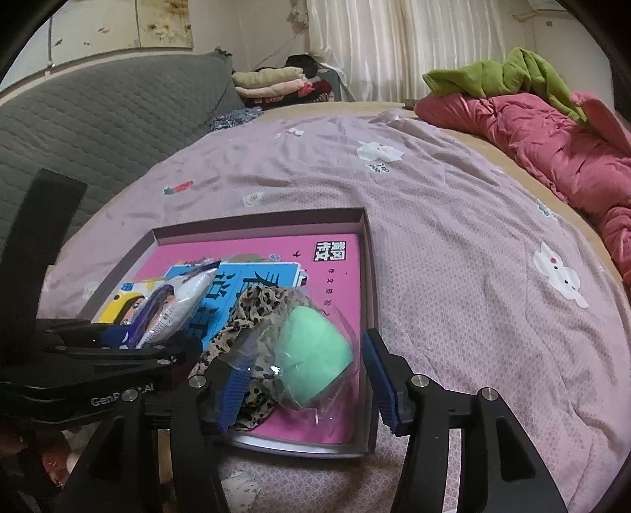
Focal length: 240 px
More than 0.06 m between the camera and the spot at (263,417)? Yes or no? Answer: yes
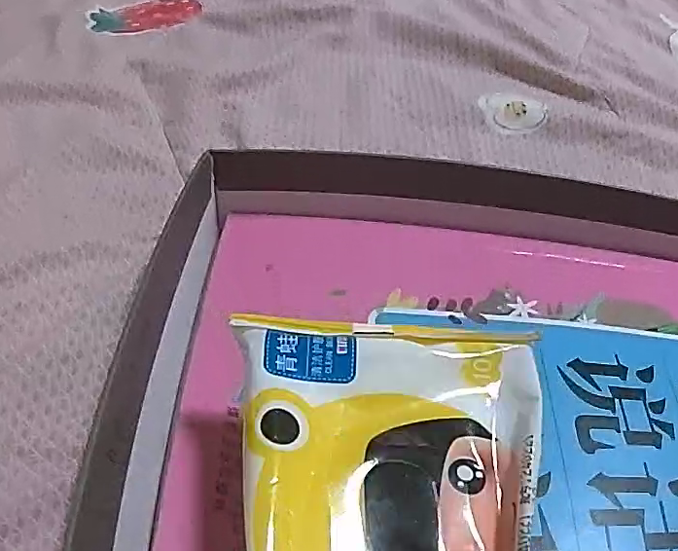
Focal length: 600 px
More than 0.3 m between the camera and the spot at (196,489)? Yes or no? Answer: no
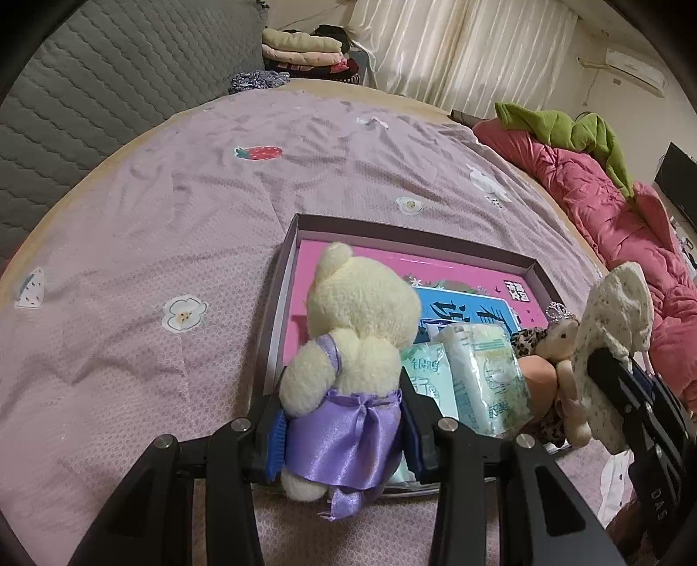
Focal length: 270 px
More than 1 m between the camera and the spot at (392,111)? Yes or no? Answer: no
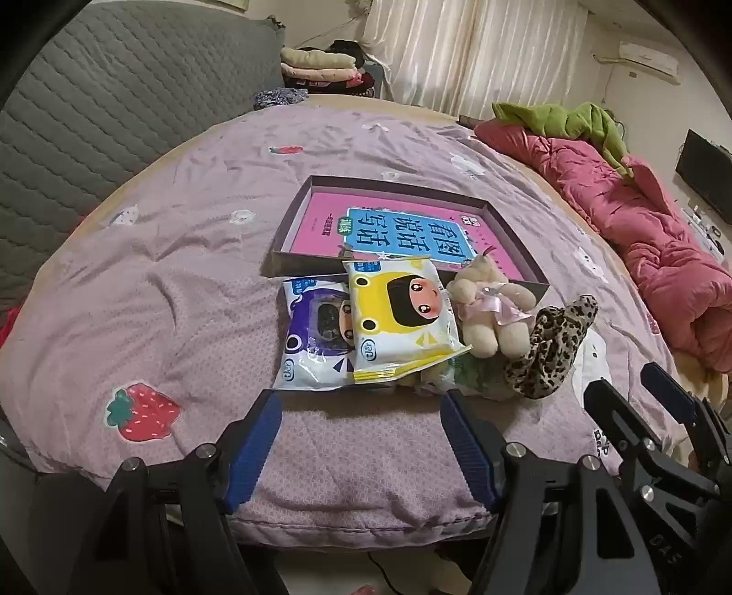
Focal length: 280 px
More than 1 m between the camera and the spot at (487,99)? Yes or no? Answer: yes
